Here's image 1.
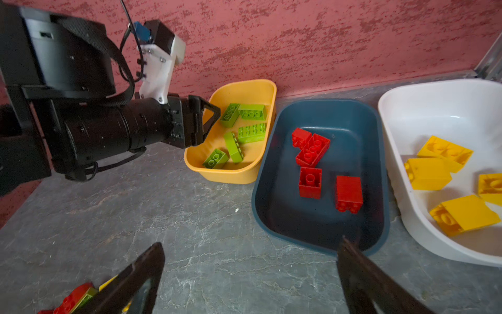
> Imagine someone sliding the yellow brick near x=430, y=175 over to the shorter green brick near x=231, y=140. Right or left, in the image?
left
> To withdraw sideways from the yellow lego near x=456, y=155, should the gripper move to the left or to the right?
left
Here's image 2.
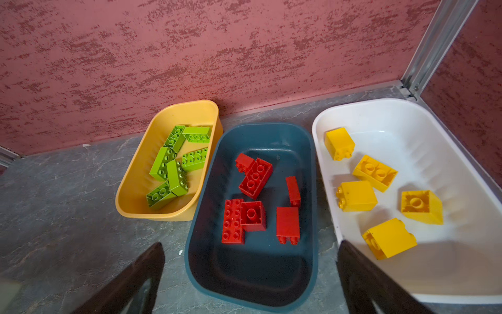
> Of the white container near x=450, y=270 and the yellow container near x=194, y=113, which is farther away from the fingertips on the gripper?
the yellow container
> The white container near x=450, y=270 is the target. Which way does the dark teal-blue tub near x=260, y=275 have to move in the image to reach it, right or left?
right
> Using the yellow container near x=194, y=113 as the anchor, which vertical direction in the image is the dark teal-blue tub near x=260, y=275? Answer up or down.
down
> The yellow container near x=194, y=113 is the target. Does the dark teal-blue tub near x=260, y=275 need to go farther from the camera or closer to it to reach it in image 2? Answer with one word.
farther
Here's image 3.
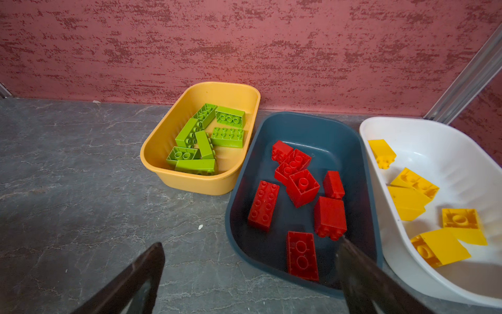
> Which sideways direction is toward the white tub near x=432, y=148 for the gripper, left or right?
right
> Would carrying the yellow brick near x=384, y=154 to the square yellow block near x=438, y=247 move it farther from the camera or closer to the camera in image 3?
closer
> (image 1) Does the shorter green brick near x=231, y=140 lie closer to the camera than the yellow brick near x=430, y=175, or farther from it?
farther
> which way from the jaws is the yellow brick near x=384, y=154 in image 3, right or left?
right
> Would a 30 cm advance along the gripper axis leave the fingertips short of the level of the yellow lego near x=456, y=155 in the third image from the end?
no
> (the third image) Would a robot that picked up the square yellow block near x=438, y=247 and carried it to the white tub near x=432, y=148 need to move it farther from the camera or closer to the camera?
farther
